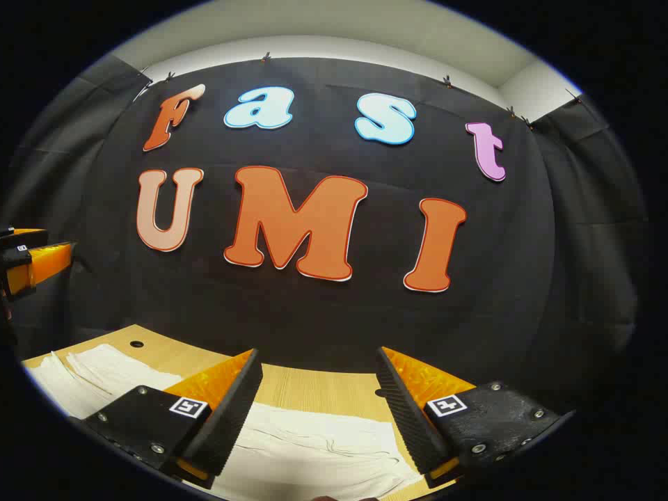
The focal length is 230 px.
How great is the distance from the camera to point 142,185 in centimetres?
50.0

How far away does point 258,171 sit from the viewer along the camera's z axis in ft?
1.753

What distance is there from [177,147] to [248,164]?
278 millimetres

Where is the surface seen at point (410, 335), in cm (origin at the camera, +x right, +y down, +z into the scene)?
(25.2, 30.9, 64.6)

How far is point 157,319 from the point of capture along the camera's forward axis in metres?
0.569

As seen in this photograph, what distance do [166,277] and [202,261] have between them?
0.164 meters

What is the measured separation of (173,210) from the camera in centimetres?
52.4

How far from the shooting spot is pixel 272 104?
0.517 metres

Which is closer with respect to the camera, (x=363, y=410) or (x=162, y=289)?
(x=363, y=410)

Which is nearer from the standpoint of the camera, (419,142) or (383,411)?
(383,411)

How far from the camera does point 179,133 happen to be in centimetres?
49.8

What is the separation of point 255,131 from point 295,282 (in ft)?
1.663

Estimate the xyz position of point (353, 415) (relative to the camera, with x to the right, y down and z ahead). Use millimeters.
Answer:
(61, 458, 405)

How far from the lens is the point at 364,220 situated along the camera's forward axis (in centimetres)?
58.3

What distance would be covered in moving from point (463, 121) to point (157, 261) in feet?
3.834

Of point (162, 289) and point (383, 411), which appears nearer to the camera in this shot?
point (383, 411)

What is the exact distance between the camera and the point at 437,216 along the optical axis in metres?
0.600
